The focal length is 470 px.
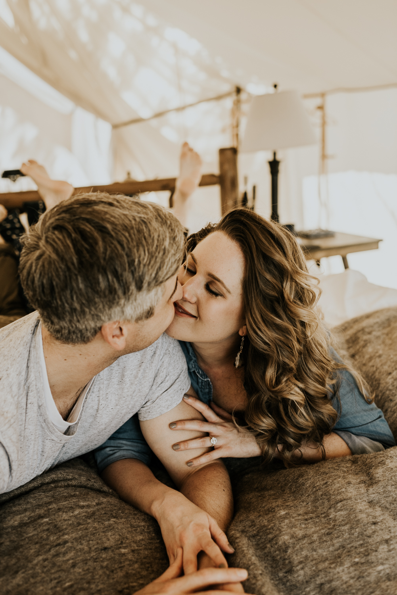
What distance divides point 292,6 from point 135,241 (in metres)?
2.21

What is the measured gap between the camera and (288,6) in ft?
7.91

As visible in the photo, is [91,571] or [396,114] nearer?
[91,571]

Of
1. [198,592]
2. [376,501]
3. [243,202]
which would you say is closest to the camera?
[198,592]

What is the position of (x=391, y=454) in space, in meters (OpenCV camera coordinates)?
(0.42, 0.34, 1.03)

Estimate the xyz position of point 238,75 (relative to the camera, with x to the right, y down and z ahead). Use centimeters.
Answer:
(33, -181, 381)

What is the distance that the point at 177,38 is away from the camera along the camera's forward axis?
350 cm

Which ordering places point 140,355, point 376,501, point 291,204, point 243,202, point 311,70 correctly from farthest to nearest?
point 291,204
point 311,70
point 243,202
point 140,355
point 376,501

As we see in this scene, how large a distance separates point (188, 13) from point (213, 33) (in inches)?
9.1

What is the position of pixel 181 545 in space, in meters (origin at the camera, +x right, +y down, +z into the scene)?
(-0.03, 0.45, 0.84)

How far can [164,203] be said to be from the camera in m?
5.53

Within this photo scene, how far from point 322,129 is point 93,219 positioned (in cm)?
377

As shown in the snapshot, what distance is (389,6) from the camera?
2195 mm

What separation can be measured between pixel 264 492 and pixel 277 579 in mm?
262

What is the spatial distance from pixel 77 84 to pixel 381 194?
10.5 ft

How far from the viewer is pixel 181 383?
3.89 ft

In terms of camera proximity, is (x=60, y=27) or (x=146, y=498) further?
(x=60, y=27)

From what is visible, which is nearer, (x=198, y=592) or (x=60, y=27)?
(x=198, y=592)

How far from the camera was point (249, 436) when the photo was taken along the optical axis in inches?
46.3

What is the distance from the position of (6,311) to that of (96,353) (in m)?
1.11

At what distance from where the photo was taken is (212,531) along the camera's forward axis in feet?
2.87

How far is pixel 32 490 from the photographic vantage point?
987mm

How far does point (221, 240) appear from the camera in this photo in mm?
1218
